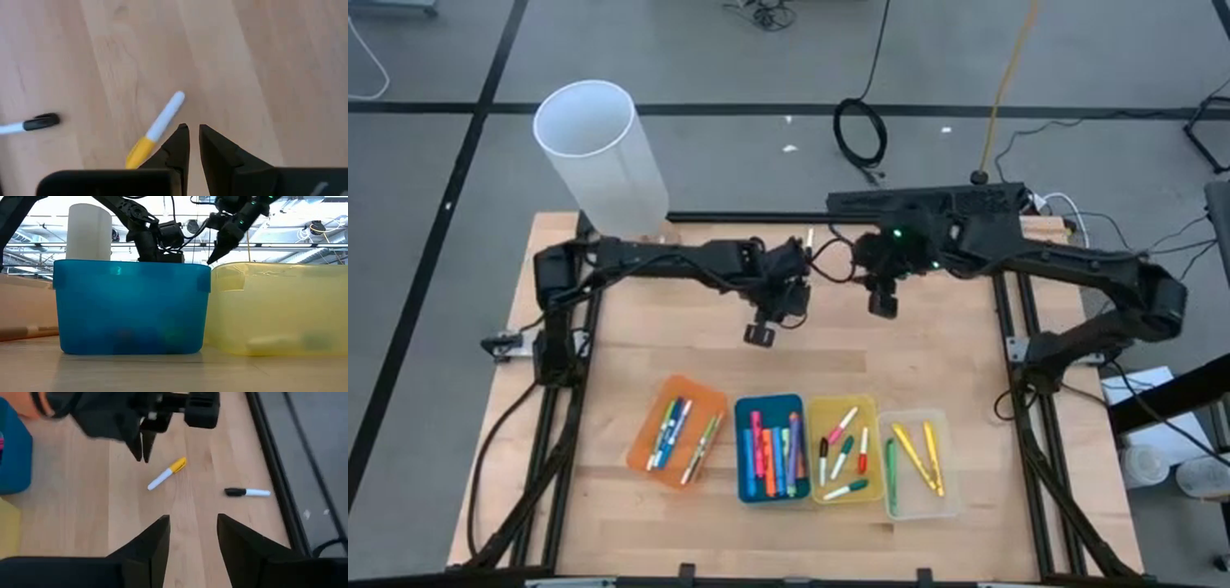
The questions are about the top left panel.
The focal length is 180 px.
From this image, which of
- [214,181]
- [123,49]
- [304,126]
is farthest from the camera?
[123,49]

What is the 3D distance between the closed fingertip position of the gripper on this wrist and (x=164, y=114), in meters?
0.060

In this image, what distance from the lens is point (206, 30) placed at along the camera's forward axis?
0.523 ft

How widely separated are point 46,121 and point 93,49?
0.092 m

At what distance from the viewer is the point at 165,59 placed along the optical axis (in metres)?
0.167

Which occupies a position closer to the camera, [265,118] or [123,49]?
[265,118]

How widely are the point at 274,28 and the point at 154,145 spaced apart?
150mm

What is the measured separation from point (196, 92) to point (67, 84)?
13.8cm

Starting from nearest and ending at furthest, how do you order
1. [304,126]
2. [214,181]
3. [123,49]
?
[214,181] < [304,126] < [123,49]

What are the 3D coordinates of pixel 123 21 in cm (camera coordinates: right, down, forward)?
(-5.1, -7.8, 17.4)

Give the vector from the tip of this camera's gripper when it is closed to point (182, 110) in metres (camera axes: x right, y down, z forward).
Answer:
(-0.003, -0.009, 0.056)

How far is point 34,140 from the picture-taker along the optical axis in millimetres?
198

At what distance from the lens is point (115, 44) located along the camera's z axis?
0.177 metres

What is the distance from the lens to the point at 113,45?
17.7 centimetres

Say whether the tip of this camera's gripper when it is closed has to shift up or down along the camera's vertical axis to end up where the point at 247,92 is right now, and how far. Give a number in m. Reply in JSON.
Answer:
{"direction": "up", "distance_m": 0.026}

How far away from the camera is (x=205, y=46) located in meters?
0.160

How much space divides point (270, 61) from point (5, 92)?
0.939 ft

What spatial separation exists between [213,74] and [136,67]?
0.245ft

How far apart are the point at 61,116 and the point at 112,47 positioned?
95mm

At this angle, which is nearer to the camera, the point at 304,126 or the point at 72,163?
the point at 304,126

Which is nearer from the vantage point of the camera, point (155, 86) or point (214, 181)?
point (214, 181)

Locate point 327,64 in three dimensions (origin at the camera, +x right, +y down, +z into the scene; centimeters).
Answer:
(12.4, -2.8, 14.2)

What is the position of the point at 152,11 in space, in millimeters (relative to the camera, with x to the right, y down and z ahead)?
(-22, -85, 169)

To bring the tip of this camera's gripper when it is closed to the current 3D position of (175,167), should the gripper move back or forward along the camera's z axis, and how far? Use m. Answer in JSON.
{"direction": "back", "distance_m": 0.051}

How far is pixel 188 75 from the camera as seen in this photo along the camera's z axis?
0.163 m

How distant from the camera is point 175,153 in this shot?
0.227 ft

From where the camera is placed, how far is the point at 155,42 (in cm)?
16.9
